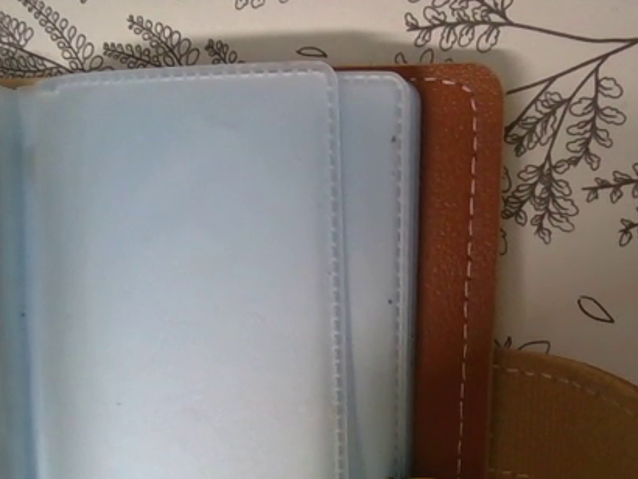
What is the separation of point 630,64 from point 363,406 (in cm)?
6.0

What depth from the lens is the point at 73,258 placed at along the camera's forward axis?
0.327ft

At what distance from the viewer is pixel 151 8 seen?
10.8 centimetres

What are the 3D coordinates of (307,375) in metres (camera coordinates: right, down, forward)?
(-0.002, 0.019, 0.086)

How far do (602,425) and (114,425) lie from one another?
74 mm

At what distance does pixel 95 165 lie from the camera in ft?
0.315

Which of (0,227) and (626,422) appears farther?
(0,227)

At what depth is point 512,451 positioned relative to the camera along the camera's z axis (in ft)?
0.274

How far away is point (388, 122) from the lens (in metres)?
0.080

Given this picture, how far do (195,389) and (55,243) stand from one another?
3.3 centimetres

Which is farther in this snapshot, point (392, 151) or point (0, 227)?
point (0, 227)

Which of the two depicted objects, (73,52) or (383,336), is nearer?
(383,336)

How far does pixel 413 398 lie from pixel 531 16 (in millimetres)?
57

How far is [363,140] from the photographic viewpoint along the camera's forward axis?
81 mm

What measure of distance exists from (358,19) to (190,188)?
0.036 meters

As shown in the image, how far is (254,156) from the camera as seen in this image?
8.6 centimetres

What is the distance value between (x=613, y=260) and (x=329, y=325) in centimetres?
4.1

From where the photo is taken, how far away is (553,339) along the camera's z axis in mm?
85

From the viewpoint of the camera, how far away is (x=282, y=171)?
84mm

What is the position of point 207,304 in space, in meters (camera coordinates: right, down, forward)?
(-0.016, 0.010, 0.091)

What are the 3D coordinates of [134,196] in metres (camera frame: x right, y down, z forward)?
(-0.027, -0.006, 0.094)
